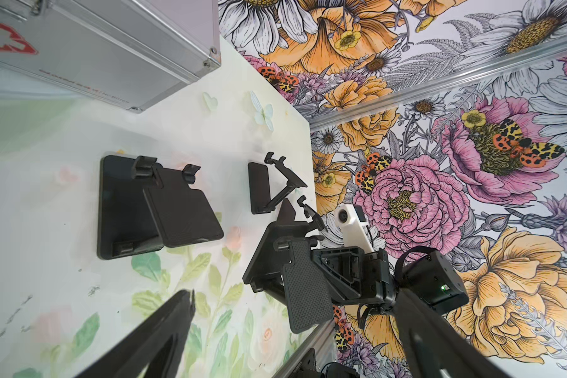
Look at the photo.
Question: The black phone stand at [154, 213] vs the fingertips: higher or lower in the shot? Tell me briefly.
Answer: The black phone stand at [154, 213] is higher in the shot.

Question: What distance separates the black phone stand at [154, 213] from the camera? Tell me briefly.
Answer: Close to 20.1 cm.

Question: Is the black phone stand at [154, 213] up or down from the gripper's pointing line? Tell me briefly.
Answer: You'd move down.

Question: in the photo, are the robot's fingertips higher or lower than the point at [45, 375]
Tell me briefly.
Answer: In the photo, the robot's fingertips appear higher than the point at [45, 375].

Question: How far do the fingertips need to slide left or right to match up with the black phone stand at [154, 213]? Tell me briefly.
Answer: Probably 13.5 cm left.

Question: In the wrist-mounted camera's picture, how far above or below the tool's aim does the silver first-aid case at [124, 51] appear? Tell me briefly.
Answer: Go 10.1 cm up.

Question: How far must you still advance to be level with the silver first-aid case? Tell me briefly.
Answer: That'd be 15.7 cm.

